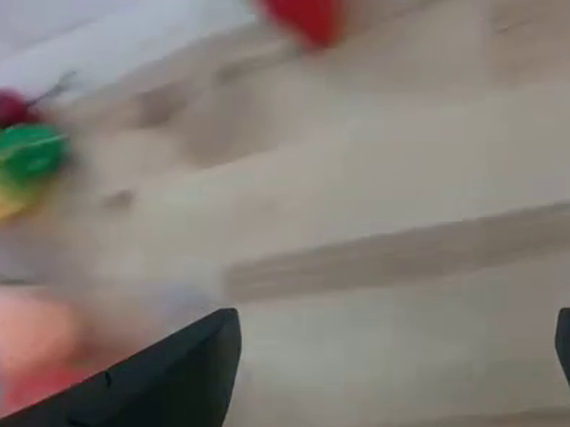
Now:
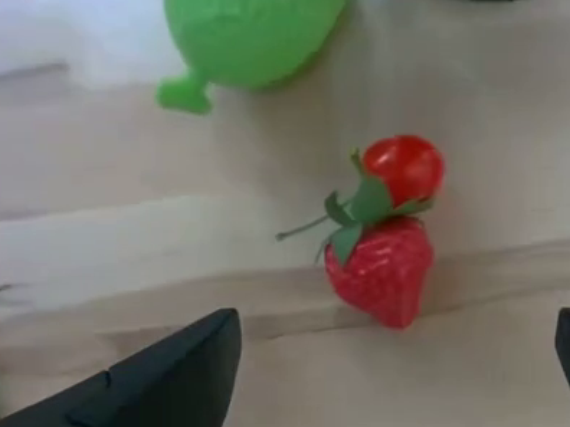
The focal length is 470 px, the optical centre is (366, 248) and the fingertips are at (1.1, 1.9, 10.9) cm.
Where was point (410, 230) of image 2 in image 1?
out of view
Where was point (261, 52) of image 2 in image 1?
out of view
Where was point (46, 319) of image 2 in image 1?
[105, 93]
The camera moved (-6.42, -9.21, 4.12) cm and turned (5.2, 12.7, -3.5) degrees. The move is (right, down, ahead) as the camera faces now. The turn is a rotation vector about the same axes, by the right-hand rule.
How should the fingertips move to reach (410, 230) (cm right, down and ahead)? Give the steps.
In image 1: out of view, so can't triangulate
Depth ≈ 13.1 cm
Right of the camera = (x - centre x) × depth / focal length = (410 - 366) × 13.1 / 470 = 1.2 cm
Down from the camera = (y - centre y) × depth / focal length = (230 - 248) × 13.1 / 470 = -0.5 cm
Offset = (right, down, depth) - fingertips = (1.2, -0.5, 13.1) - (1.1, 1.9, 10.9) = (0.1, -2.4, 2.2) cm
If I closed now, would that point be between the fingertips? no
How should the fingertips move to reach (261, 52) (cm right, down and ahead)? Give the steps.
In image 1: out of view, so can't triangulate
Depth ≈ 13.3 cm
Right of the camera = (x - centre x) × depth / focal length = (261 - 366) × 13.3 / 470 = -3.0 cm
Down from the camera = (y - centre y) × depth / focal length = (52 - 248) × 13.3 / 470 = -5.5 cm
Offset = (right, down, depth) - fingertips = (-3.0, -5.5, 13.3) - (1.1, 1.9, 10.9) = (-4.1, -7.4, 2.4) cm
If I closed now, would that point be between the fingertips? no
